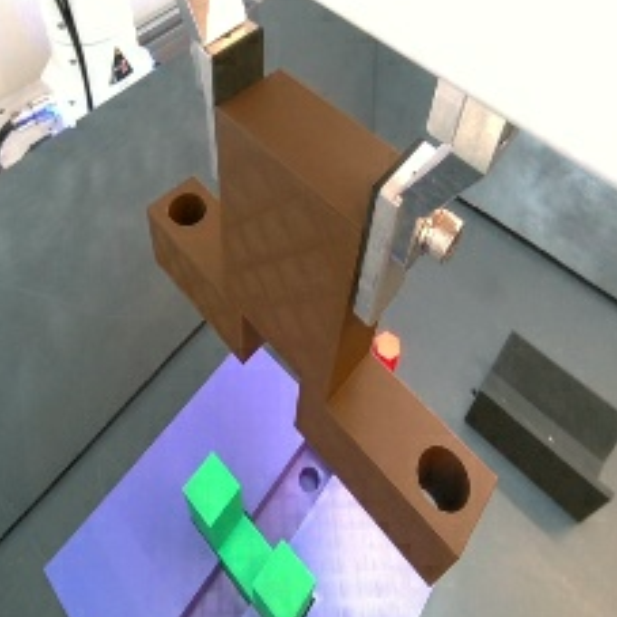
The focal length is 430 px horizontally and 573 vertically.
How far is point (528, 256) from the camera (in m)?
0.554
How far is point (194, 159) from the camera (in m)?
0.491
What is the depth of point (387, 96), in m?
0.650
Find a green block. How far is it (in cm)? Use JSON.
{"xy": [284, 591], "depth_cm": 27.2}
